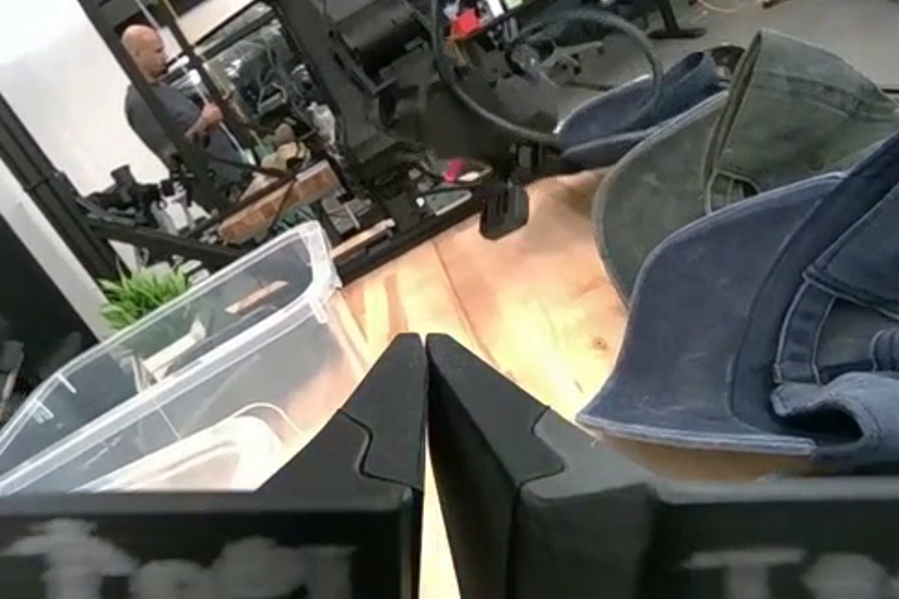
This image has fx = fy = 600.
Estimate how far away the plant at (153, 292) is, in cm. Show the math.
Real size ≈ 10.2 cm
Edge pixels: (102, 307), (189, 282)
Size in the image = sqrt((189 - 102)^2 + (307 - 282)^2) = 91 px
Distance = focal length * real size / size in the image = 600 * 10.2 / 91 = 67.3 cm
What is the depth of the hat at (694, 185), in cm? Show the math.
Real size ≈ 20.7 cm
Edge pixels: (603, 258), (847, 65)
Size in the image = sqrt((847 - 603)^2 + (258 - 65)^2) = 311 px
Distance = focal length * real size / size in the image = 600 * 20.7 / 311 = 39.9 cm
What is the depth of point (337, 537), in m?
0.034
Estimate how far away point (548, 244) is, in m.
0.583
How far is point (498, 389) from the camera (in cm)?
8.0
